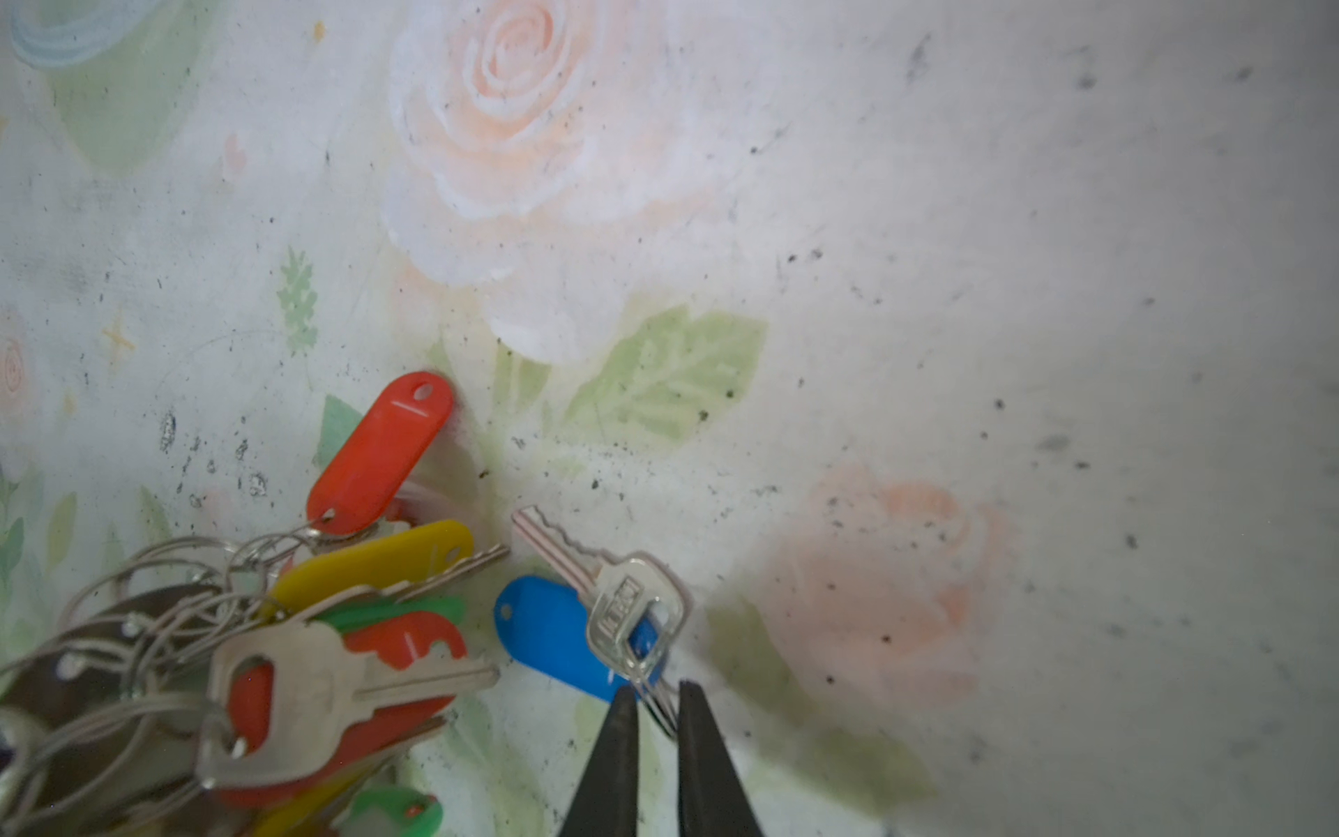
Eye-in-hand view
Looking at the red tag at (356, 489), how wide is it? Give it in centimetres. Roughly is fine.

2

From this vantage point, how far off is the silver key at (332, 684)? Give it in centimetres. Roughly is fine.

9

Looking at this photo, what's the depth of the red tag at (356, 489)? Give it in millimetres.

125

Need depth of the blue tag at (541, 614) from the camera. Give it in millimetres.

126

